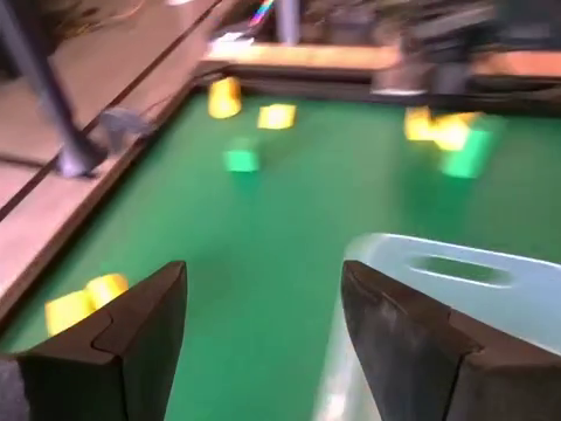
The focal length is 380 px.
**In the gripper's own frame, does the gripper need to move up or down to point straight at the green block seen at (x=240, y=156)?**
down

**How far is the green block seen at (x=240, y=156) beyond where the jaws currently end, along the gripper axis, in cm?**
34.7

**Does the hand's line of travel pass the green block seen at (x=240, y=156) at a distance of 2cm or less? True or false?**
false

